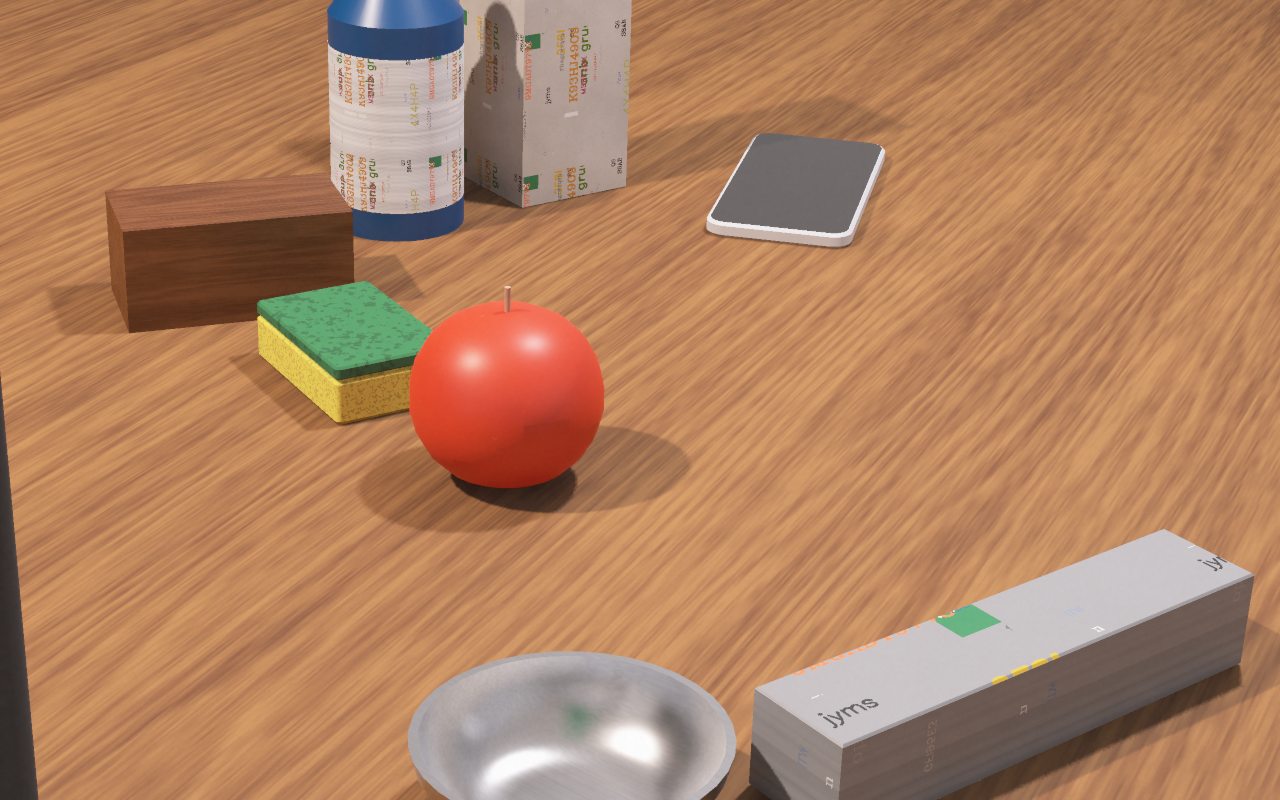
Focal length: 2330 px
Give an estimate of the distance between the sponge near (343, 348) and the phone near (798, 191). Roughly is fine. About 35 centimetres.
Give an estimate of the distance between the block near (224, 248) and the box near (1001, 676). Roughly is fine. About 47 centimetres.
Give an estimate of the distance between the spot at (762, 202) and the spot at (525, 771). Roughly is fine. About 54 centimetres.
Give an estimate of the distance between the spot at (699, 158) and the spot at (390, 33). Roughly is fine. About 24 centimetres.
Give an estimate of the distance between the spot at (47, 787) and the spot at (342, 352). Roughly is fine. About 30 centimetres.
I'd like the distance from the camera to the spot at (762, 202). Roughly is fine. I'd estimate 123 centimetres.
